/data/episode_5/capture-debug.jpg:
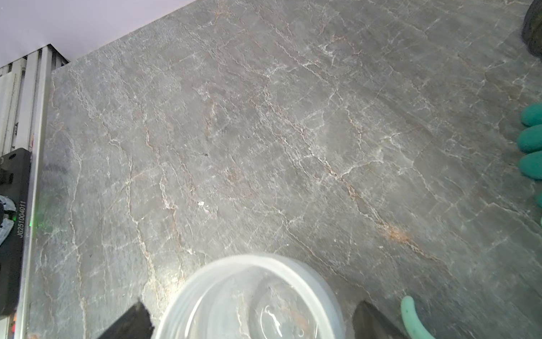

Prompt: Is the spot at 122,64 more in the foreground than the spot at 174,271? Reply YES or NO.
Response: NO.

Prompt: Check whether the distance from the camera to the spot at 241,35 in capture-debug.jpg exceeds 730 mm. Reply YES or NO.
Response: NO.

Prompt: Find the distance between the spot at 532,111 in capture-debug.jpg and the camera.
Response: Around 214 mm.

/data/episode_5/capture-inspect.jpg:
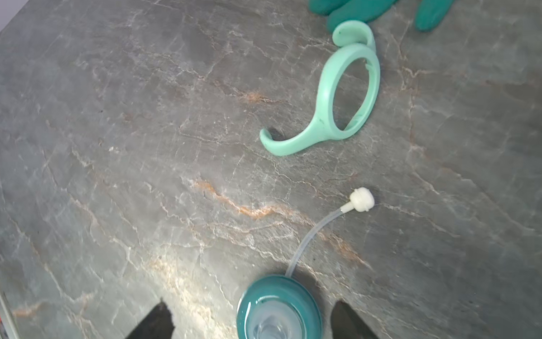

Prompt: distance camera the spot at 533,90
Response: Around 220 mm.

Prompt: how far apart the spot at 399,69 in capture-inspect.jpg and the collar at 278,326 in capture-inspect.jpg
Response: Around 236 mm.

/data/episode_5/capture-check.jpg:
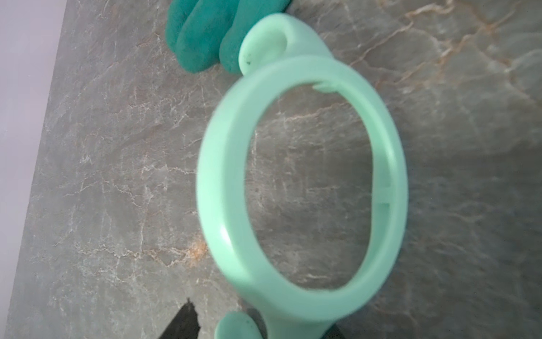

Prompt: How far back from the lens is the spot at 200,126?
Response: Around 155 mm.

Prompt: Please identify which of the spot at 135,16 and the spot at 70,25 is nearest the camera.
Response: The spot at 135,16.

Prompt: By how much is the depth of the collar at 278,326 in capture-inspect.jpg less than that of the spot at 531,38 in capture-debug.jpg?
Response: 79 mm.

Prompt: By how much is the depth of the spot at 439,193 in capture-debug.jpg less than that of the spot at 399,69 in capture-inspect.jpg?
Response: 32 mm.

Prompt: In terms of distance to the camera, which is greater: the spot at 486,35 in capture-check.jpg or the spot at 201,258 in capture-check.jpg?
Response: The spot at 201,258 in capture-check.jpg.

